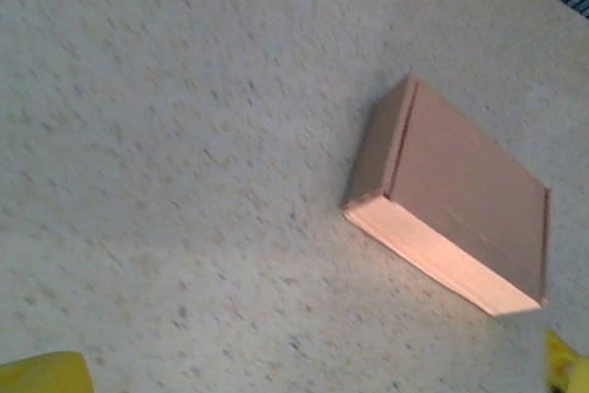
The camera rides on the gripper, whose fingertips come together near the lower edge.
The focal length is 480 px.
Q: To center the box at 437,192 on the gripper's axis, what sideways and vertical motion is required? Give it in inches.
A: 3 in to the right and 2 in down
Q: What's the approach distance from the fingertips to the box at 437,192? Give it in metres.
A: 0.20 m
